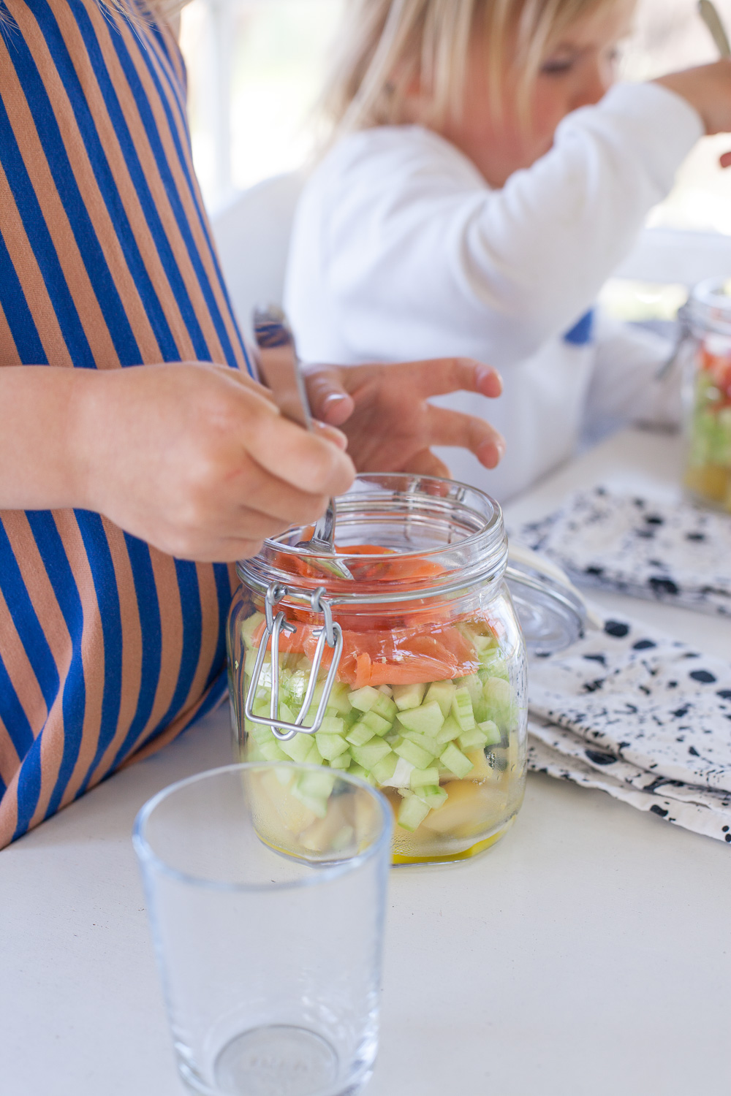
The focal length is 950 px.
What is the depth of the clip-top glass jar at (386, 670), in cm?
34.6
